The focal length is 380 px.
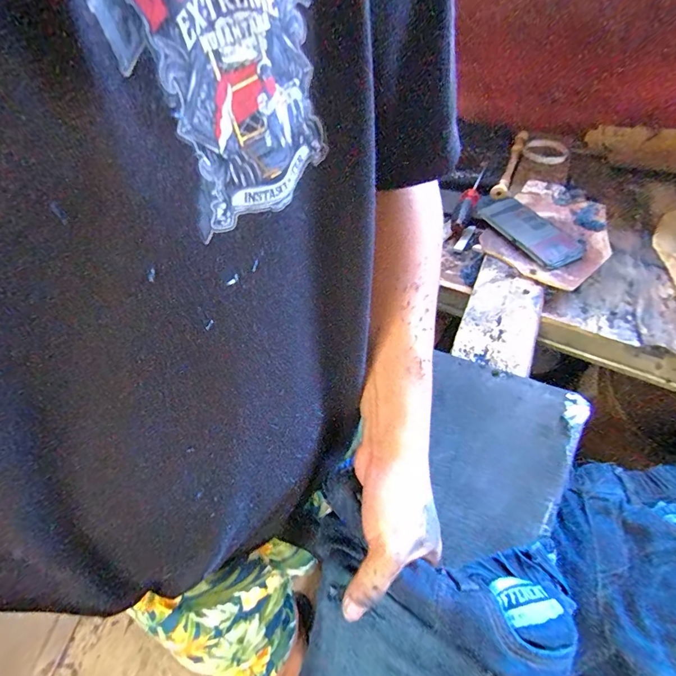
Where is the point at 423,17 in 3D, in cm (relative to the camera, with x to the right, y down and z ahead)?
(4.4, -16.4, 19.5)

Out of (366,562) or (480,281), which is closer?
(366,562)

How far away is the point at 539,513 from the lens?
343mm

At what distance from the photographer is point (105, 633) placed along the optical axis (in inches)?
39.71

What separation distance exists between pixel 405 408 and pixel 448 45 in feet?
0.757

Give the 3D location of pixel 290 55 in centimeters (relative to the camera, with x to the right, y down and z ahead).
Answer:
(-1.8, -10.5, 14.1)

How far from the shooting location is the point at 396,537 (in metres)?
0.260

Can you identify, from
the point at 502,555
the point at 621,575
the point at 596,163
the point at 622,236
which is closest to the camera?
the point at 502,555

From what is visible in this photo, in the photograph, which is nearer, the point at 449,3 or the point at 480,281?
the point at 449,3

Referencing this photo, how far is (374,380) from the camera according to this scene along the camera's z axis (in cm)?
31.3

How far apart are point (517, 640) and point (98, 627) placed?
121.9 centimetres

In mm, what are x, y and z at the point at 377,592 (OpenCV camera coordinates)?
(27, 176, 263)

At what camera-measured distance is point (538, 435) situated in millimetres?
385

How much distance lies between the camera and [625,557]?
432mm

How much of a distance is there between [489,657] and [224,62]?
348mm

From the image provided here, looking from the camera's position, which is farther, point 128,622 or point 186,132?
point 128,622

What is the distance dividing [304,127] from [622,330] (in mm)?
535

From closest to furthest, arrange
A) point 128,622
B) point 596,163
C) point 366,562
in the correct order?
point 366,562 < point 596,163 < point 128,622

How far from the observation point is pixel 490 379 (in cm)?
43.5

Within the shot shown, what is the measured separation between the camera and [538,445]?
1.244ft

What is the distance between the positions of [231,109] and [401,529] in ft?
0.862

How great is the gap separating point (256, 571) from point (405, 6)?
499 millimetres

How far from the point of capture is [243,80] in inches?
5.19
